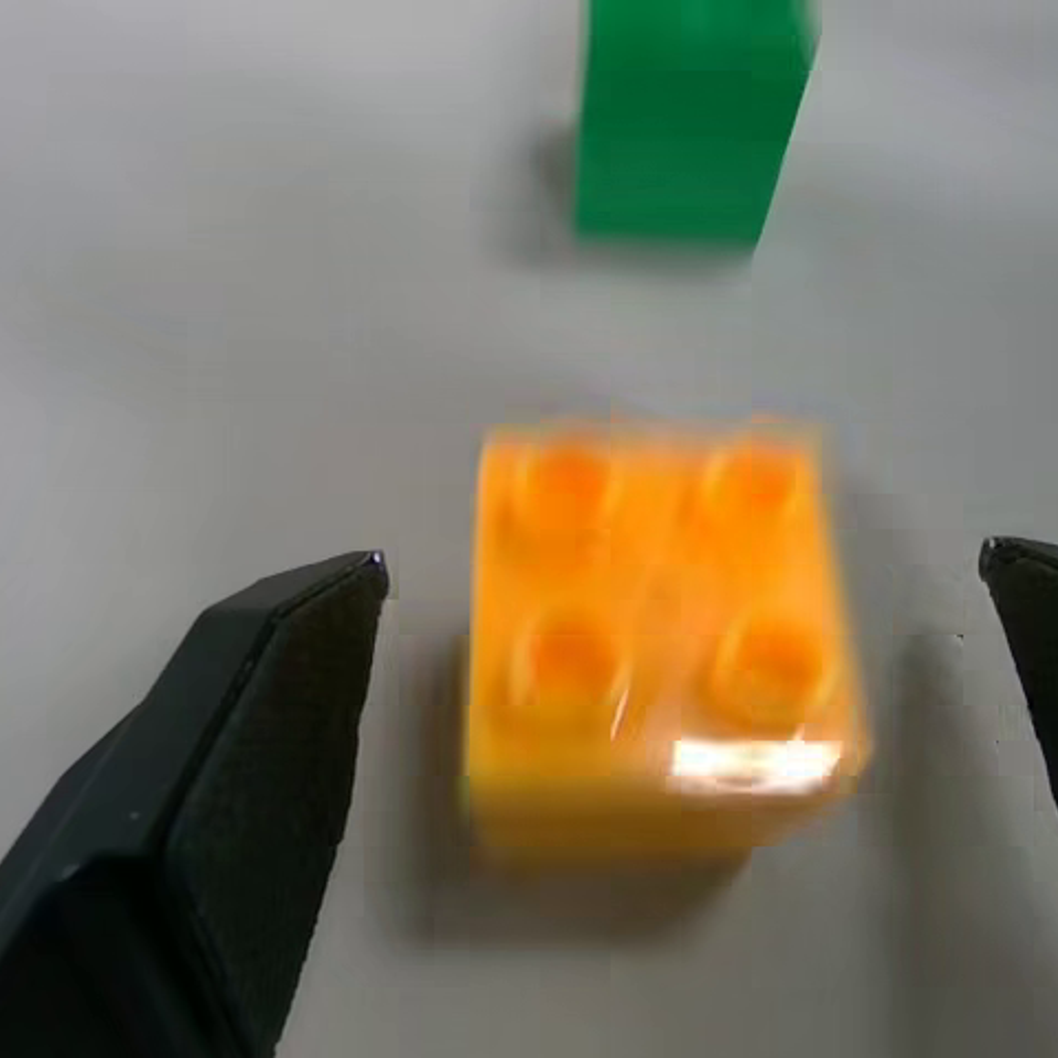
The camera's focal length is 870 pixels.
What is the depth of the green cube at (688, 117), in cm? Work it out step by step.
True size ≈ 3.0 cm
Opposite edges: (582, 111), (791, 123)
Apparent size = sqrt((791 - 582)^2 + (123 - 111)^2) = 209 px
Distance = focal length * true size / apparent size = 870 * 3.0 / 209 = 12.5 cm
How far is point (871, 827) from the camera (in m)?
0.099
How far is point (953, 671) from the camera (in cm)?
10.9
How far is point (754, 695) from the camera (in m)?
0.078
